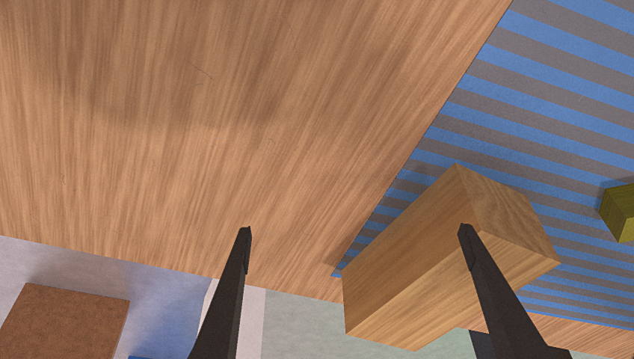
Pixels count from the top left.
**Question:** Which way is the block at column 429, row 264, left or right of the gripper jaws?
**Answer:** right

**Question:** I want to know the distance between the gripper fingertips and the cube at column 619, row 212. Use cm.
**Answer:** about 14.2 centimetres

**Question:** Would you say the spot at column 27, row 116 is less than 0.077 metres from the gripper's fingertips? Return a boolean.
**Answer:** false

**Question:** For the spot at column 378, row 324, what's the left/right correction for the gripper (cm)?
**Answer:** right by 1.9 centimetres

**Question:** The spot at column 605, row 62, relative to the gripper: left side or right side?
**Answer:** right

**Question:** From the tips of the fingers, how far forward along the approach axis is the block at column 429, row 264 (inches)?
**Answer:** about 0.4 inches

